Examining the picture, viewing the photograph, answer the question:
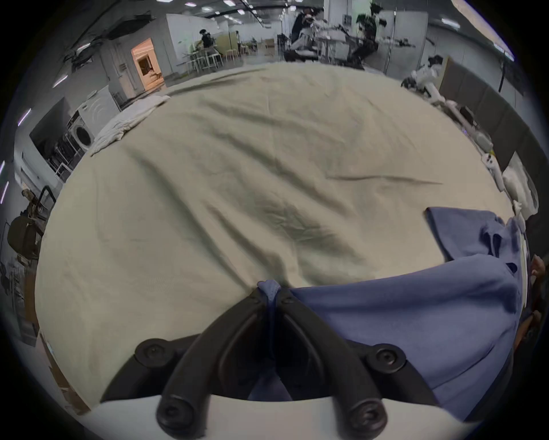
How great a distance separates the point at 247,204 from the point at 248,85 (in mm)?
329

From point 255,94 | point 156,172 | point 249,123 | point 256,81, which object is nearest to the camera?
point 156,172

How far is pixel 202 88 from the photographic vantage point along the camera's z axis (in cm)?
32.0

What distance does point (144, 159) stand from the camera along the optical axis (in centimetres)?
17.1

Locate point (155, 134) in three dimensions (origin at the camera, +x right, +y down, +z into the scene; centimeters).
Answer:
(-20.9, -15.1, 20.6)

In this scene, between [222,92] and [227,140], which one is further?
[222,92]

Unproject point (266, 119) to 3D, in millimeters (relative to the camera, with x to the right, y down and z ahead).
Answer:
(-11, -132, 184)

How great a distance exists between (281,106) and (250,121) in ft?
0.210

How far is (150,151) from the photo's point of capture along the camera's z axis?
0.177 meters

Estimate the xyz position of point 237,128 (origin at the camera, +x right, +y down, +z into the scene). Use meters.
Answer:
(-0.045, -0.112, 0.174)

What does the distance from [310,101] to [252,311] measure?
0.286 m

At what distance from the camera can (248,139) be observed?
16.5 centimetres

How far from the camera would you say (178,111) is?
0.802 feet

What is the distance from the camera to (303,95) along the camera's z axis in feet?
0.752

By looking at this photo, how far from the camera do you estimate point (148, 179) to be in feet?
0.494

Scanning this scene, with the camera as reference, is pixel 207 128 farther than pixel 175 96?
No

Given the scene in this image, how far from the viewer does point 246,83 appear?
0.290 metres

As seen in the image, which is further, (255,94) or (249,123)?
(255,94)

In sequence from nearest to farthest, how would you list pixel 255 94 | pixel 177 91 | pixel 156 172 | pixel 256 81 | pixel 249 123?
1. pixel 156 172
2. pixel 249 123
3. pixel 255 94
4. pixel 256 81
5. pixel 177 91

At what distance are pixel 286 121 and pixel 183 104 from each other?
10.93 inches

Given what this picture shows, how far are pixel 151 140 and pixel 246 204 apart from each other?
0.230 metres

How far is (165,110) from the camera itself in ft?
0.891

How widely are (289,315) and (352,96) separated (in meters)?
0.362
